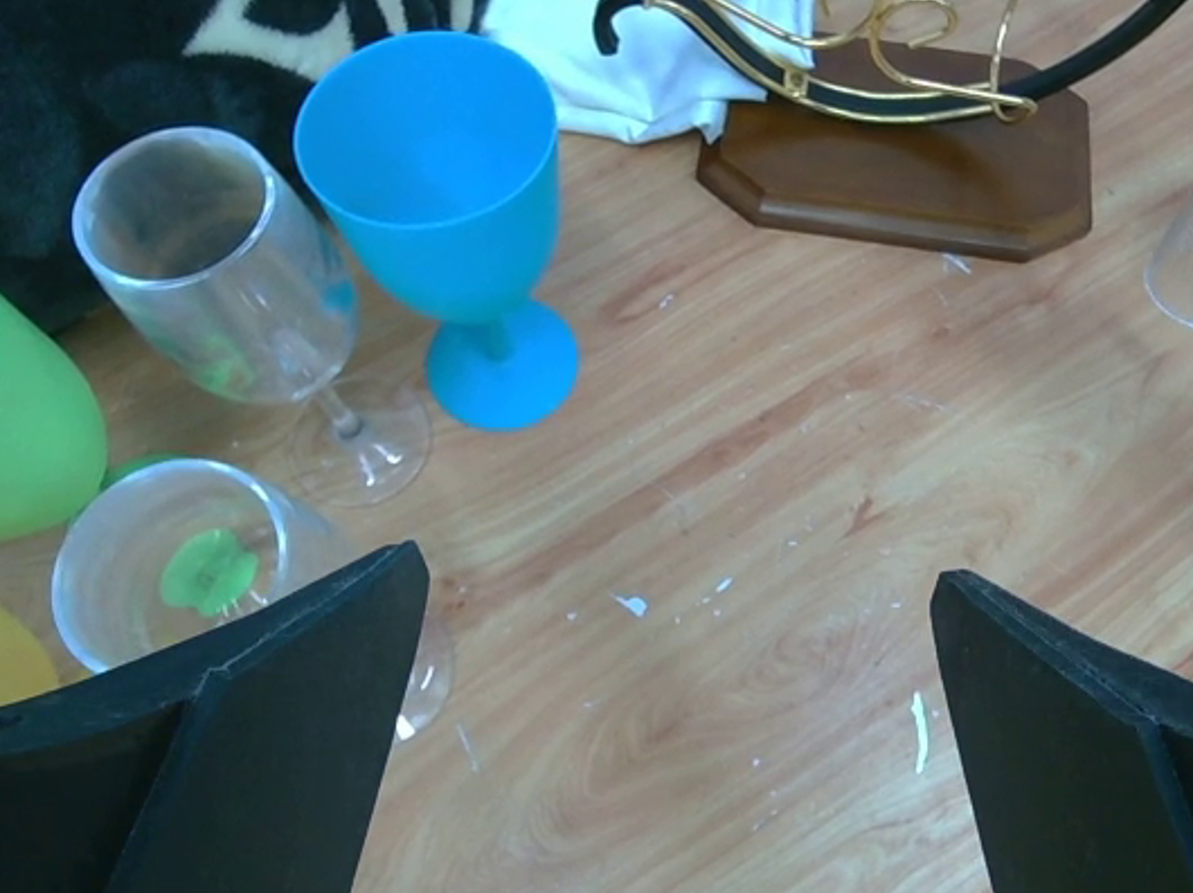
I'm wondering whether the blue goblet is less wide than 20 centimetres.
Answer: yes
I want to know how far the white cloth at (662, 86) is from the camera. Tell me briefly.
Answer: Looks like 48.1 centimetres.
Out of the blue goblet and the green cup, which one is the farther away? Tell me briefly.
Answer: Farther: the blue goblet
